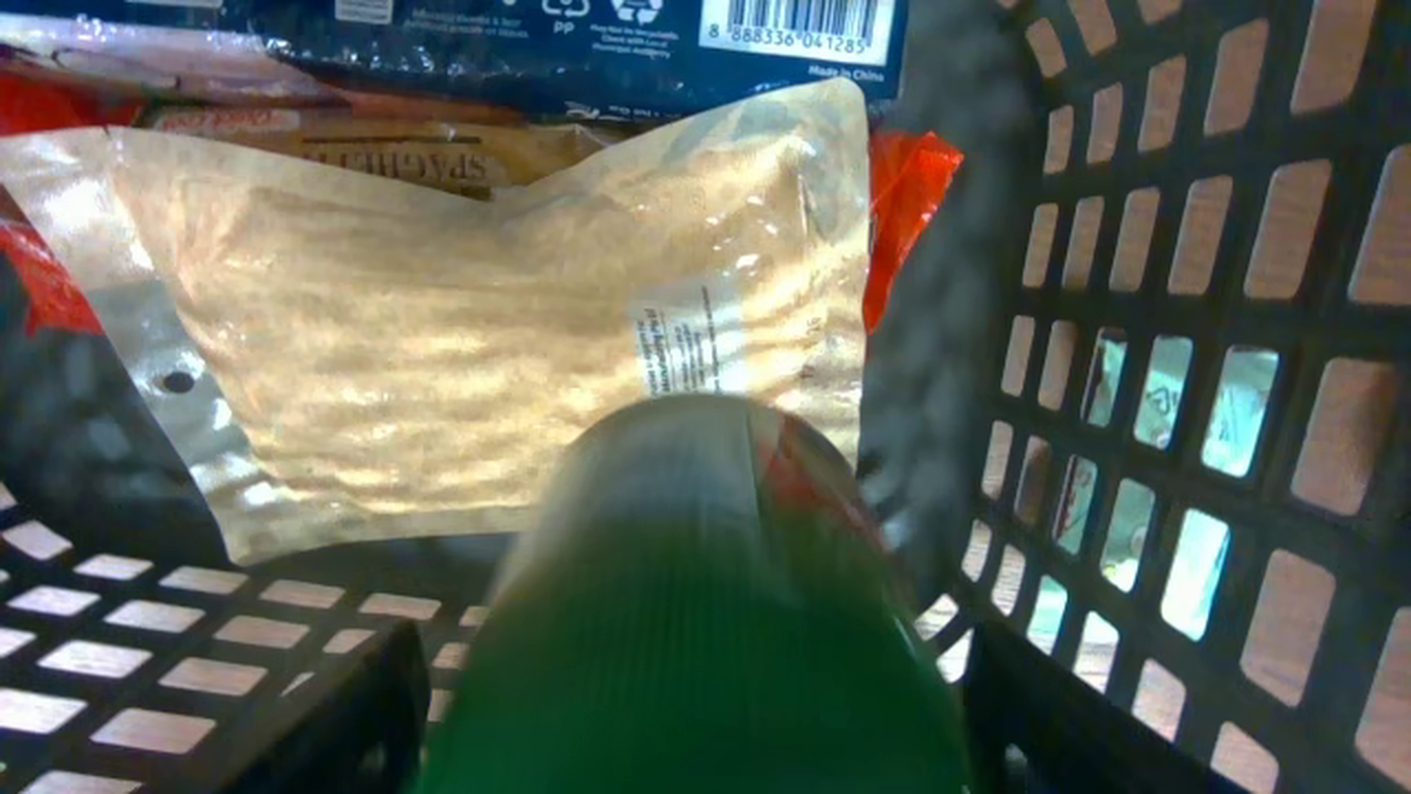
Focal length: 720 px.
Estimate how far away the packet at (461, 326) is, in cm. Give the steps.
Physical size ≈ 22.1 cm
Opposite edges: (118, 349), (859, 300)
Size in the image = √((859 − 118)² + (349 − 300)²) = 743 px
Distance = focal length × physical size ÷ size in the image = 720 × 22.1 ÷ 743 = 21.4 cm
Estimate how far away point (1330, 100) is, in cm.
12.6
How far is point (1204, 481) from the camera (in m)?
0.15
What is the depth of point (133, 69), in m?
0.19
